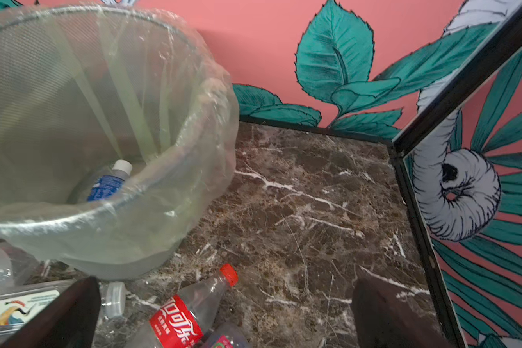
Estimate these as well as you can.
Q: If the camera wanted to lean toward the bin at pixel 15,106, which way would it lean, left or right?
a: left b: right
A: a: left
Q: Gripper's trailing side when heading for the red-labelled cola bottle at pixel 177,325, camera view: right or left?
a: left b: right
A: b: right
